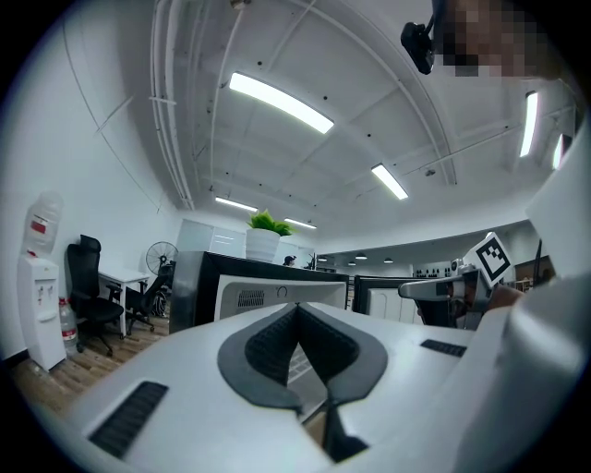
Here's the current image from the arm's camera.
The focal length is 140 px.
| more remote of the point at (168, 199) and the fridge near (269, 294) | The point at (168, 199) |
| more remote of the point at (252, 243) and the point at (408, 255) | The point at (408, 255) |
| more remote of the point at (324, 288) and the point at (271, 164) | The point at (271, 164) |
| more remote of the point at (289, 121) and the point at (345, 242) | The point at (345, 242) |
| the point at (345, 242) → the fridge near (269, 294) length | 4.64m |
| est. distance the point at (168, 199) to the point at (289, 121) | 3.49m |
